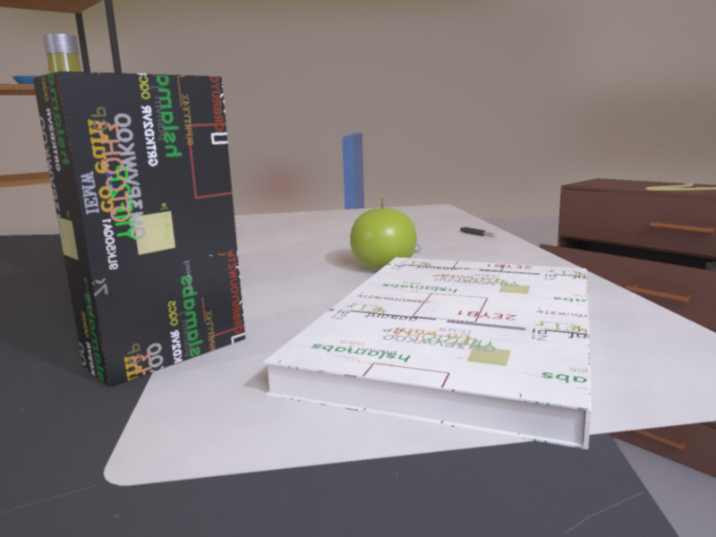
Query: The box at (143, 216) is how far from the camera? Roughly is fine.
Result: approximately 312 millimeters
Query: please estimate depth for the book at (453, 350)
Roughly is fine.
Result: approximately 300 millimeters
Query: Does the spot at pixel (90, 163) appear closer to the camera than the spot at pixel (623, 188) in this picture? (yes/no)
Result: yes
